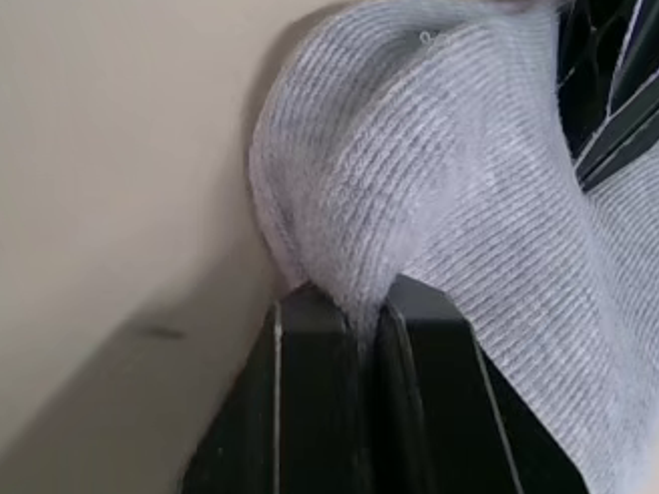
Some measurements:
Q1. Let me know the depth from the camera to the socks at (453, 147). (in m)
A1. 0.104 metres.

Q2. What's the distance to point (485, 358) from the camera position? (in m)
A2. 0.074 metres.

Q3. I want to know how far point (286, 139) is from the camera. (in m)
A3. 0.101 metres.

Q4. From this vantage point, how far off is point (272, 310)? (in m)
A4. 0.087 metres.

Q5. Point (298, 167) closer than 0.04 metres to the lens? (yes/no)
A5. No.

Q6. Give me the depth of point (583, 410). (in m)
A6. 0.117 metres.

